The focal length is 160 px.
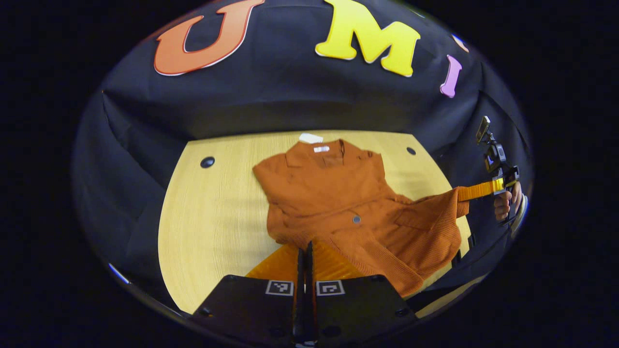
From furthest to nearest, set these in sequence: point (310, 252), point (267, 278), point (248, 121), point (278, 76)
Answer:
point (248, 121) > point (278, 76) > point (310, 252) > point (267, 278)

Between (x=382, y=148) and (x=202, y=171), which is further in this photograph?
(x=382, y=148)

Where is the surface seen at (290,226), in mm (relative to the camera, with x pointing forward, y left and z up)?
(376, 44, -143)

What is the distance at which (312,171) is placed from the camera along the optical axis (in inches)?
19.78

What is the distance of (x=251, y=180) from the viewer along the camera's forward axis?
46.7cm

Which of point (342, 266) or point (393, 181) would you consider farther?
point (393, 181)

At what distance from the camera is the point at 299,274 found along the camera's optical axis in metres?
0.080

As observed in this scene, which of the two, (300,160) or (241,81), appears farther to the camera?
(300,160)

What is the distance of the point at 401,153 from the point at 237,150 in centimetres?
72.8

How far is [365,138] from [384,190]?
12.00 inches

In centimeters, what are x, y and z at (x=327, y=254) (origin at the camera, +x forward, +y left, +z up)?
(10.9, -1.6, -7.0)

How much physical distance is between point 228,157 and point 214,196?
0.181 meters

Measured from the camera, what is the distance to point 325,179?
1.615 ft

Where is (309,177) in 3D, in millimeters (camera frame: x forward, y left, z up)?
(485, -3, 1)

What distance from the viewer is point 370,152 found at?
1.899 feet

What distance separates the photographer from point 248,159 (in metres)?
0.520

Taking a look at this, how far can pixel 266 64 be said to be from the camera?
11.49 inches

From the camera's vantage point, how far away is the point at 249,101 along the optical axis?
418 millimetres

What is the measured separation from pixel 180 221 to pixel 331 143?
0.622 meters

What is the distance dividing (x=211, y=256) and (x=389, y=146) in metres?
0.849

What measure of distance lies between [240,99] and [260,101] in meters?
0.069

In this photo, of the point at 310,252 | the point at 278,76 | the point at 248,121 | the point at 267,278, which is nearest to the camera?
the point at 267,278

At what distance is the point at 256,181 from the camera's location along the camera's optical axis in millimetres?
467
